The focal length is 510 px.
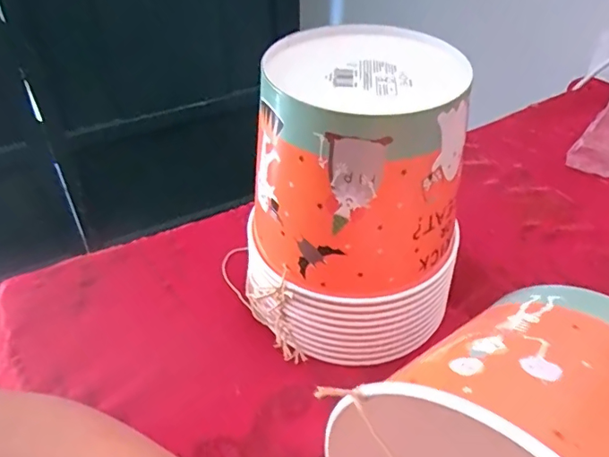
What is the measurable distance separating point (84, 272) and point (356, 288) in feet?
0.889

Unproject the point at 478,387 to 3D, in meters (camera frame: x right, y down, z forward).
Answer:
(0.071, 0.065, 0.210)

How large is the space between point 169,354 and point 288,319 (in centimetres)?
9.9

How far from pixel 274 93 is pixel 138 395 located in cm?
23.7

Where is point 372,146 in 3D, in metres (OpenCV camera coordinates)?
(0.038, -0.046, 0.288)

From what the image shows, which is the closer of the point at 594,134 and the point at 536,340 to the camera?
the point at 536,340

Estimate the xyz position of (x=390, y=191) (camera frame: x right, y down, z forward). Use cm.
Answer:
(5.1, -2.2, 30.4)

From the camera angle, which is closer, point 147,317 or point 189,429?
point 189,429

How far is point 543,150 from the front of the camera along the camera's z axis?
63.0cm

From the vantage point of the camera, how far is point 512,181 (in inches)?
22.69

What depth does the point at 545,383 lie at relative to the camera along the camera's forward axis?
0.703 feet

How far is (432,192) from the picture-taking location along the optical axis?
1.050ft

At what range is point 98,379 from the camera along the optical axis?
0.387 m

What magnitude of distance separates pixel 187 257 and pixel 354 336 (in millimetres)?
186

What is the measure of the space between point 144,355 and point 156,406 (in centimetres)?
4.6

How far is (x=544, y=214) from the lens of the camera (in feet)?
1.746

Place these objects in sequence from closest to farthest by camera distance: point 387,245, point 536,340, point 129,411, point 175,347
point 536,340
point 387,245
point 129,411
point 175,347

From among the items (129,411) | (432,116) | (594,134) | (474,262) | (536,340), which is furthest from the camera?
(594,134)

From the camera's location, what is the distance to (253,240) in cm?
40.3

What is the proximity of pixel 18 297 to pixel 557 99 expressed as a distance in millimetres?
708

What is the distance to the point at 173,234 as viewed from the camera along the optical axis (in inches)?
20.17

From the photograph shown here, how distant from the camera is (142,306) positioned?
0.443m
